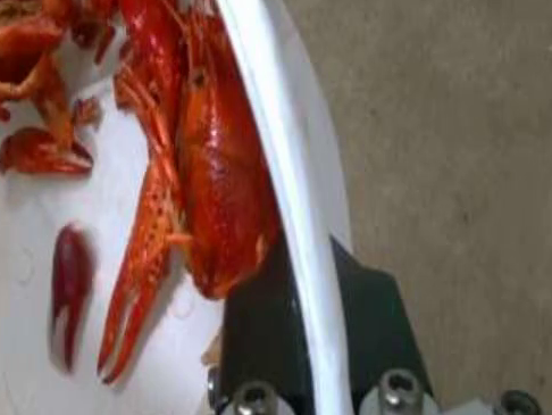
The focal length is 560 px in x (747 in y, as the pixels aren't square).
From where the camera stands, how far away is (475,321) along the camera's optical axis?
754mm

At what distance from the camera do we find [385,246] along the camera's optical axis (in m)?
0.80

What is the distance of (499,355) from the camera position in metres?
0.74

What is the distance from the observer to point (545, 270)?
2.335 ft

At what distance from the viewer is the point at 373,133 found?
807 millimetres

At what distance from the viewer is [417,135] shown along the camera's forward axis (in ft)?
2.56

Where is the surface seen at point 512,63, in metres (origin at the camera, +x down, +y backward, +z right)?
(-0.139, -0.722, 0.303)

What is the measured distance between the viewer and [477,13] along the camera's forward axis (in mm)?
740

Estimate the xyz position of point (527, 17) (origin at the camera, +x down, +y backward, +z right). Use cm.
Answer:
(-18.0, -71.4, 31.8)

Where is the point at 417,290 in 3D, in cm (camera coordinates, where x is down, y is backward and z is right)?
(8.7, -78.1, 19.7)

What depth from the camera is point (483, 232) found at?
0.74m

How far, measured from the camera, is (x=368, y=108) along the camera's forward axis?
0.81m
